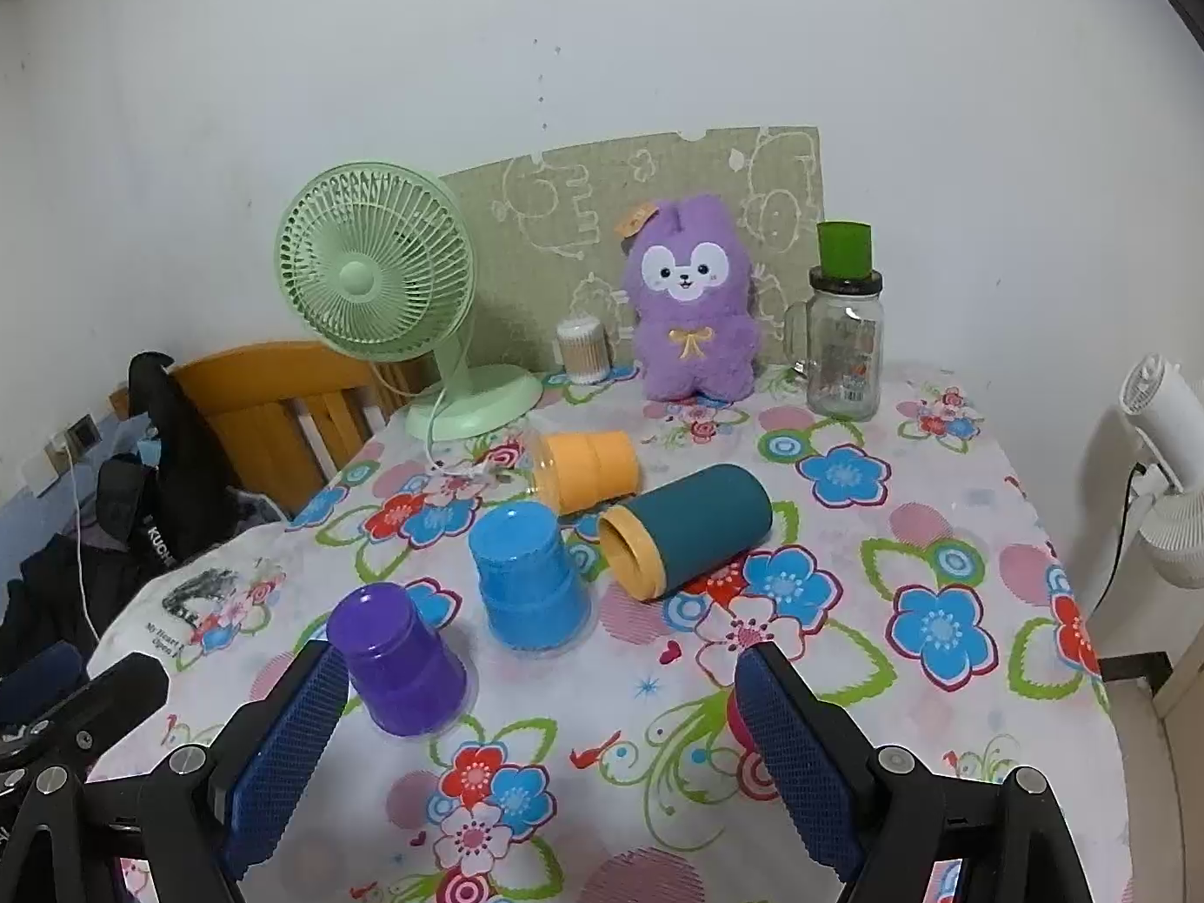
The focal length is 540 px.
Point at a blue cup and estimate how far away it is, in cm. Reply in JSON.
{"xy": [532, 588], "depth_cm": 30.2}
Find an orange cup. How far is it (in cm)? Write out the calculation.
Pixel: (580, 470)
Endpoints: (582, 433), (590, 506)
Apparent size = √((590 - 582)² + (506 - 433)²) = 73 px
True size ≈ 5.6 cm
Depth = focal length × true size / apparent size = 540 × 5.6 / 73 = 41.4 cm
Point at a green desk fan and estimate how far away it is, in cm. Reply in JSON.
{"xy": [377, 266], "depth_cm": 45.0}
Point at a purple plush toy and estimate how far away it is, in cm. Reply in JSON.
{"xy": [686, 282], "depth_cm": 49.6}
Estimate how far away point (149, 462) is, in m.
0.85
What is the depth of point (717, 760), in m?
0.24
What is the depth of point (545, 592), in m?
0.31
